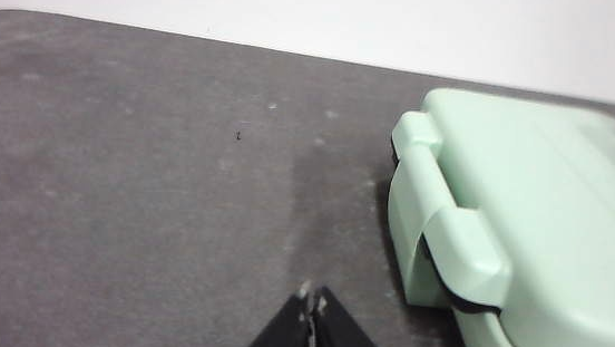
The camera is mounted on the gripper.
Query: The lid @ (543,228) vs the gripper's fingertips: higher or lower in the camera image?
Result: higher
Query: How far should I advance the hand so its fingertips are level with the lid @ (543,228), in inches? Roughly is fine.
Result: roughly 5 inches
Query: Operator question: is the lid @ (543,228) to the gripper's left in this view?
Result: no
